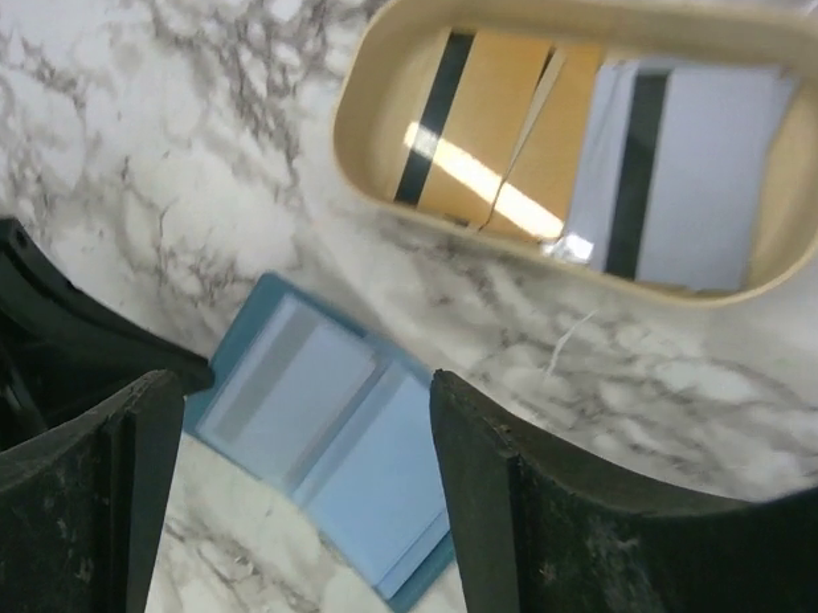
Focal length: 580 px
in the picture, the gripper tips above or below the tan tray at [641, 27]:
below
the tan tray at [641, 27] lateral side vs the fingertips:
right
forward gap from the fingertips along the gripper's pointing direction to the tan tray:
14.6 centimetres
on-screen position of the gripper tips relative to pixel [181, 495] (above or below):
above
